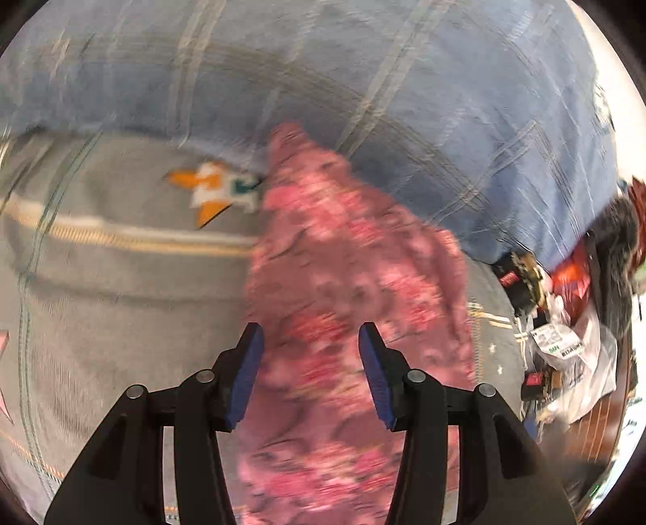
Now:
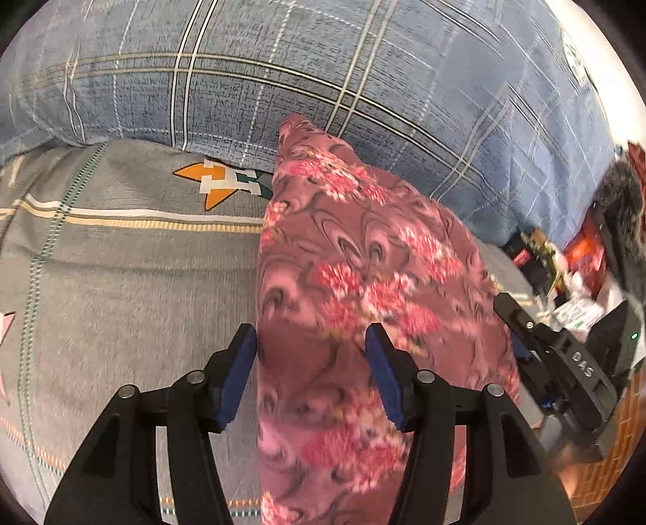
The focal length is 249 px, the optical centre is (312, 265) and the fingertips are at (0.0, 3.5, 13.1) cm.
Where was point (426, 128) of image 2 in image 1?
[443, 154]
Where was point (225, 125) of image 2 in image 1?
[230, 126]
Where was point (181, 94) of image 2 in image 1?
[184, 88]
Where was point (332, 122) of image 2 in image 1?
[345, 139]
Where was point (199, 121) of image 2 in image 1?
[201, 119]
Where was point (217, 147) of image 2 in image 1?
[219, 147]
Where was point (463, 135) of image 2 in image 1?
[478, 164]
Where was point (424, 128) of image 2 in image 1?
[441, 154]
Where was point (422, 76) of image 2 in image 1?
[451, 100]
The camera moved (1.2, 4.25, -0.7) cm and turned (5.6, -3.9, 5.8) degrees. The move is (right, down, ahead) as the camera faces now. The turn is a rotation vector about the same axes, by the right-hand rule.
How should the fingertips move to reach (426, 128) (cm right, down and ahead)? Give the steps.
In image 1: (443, 154)
Lens distortion: too large to triangulate
Estimated depth ≈ 21.6 cm
Right of the camera ≈ 12.2 cm
Down from the camera ≈ -14.7 cm
From the fingertips = (right, down, depth) − fingertips = (12.2, -14.7, 21.6) − (0.0, 3.5, 13.1) = (12.2, -18.2, 8.5) cm
Between the fingers? no
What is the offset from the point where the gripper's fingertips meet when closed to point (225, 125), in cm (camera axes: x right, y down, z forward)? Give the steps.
In image 1: (230, 126)
Lens distortion: too large to triangulate
Estimated depth ≈ 20.2 cm
Right of the camera ≈ -8.4 cm
Down from the camera ≈ -13.6 cm
From the fingertips = (right, down, depth) − fingertips = (-8.4, -13.6, 20.2) − (0.0, 3.5, 13.1) = (-8.4, -17.1, 7.1) cm
Between the fingers? no
